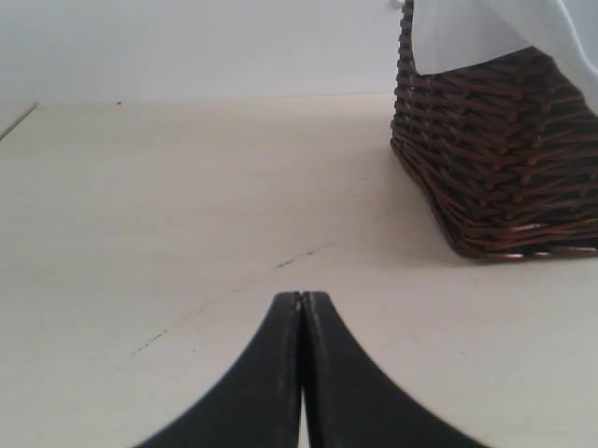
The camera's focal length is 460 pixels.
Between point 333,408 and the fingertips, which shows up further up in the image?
the fingertips
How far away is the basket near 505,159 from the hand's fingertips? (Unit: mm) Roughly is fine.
280 mm
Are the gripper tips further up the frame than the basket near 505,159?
no
